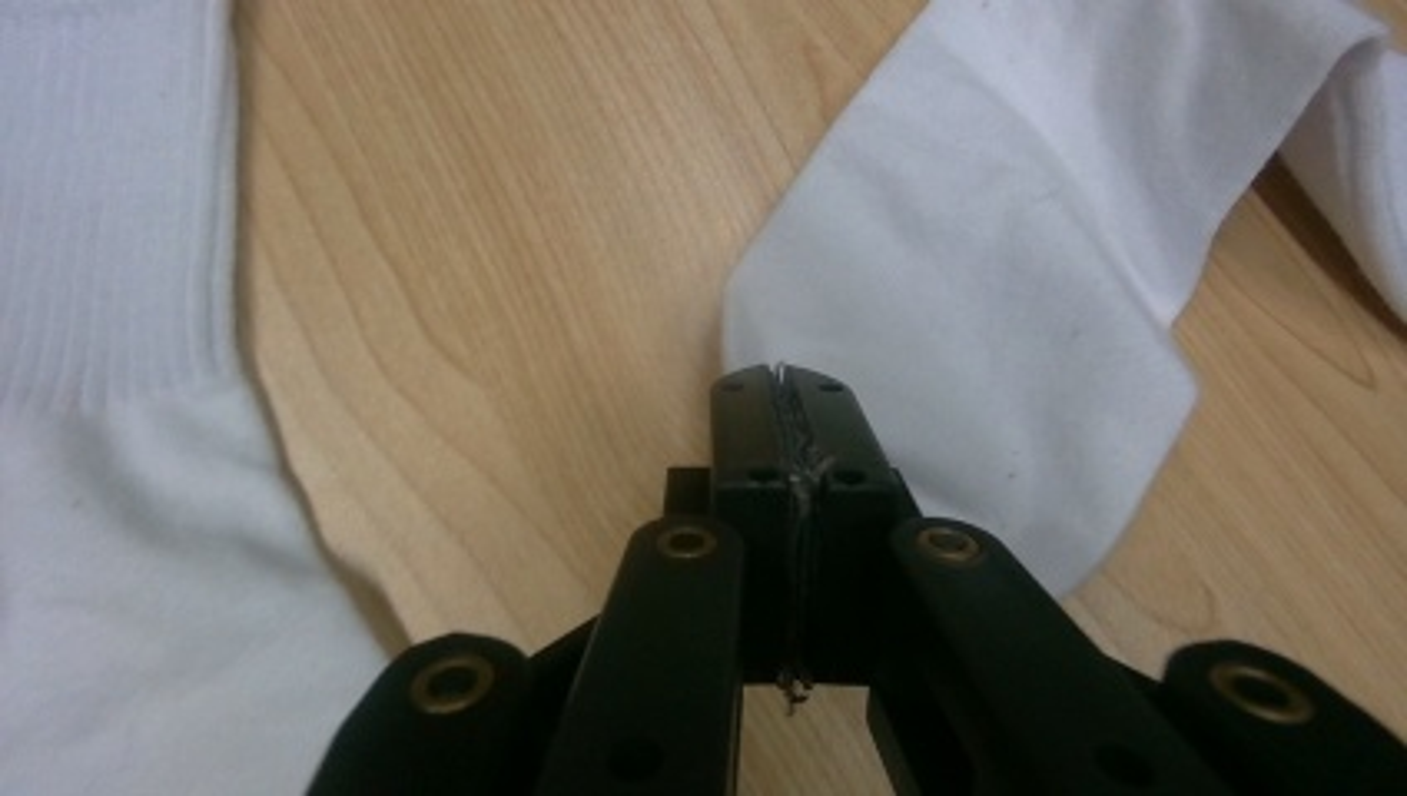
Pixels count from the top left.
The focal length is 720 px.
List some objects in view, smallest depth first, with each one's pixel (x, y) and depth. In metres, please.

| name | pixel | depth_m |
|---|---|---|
| white sock | [174, 618] | 0.110 |
| white sock | [1000, 237] | 0.137 |

